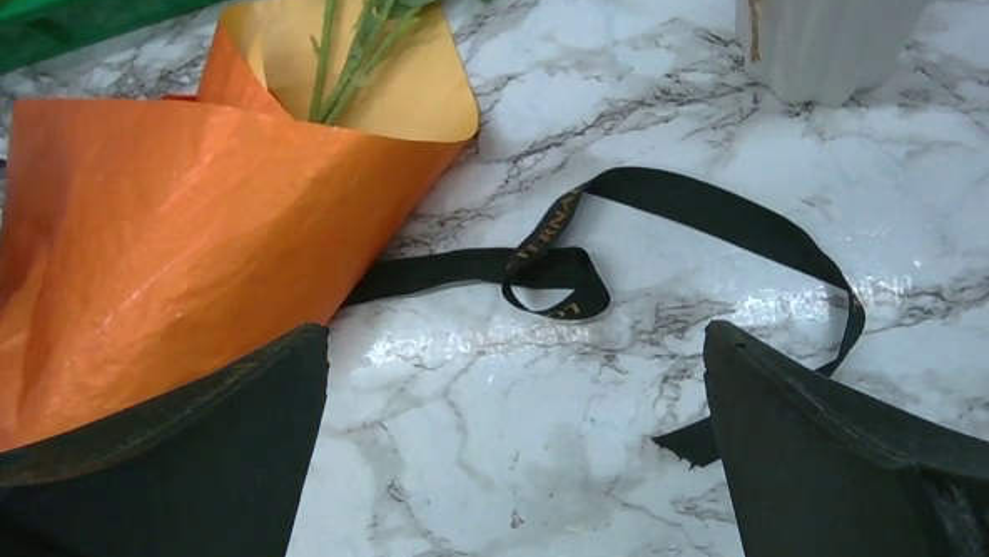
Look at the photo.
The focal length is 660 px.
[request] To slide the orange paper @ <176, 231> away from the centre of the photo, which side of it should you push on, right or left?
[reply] right
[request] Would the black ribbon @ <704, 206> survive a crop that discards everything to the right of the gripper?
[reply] no
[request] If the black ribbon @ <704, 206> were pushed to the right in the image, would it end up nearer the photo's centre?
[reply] no
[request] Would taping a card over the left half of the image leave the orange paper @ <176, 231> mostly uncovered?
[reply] no
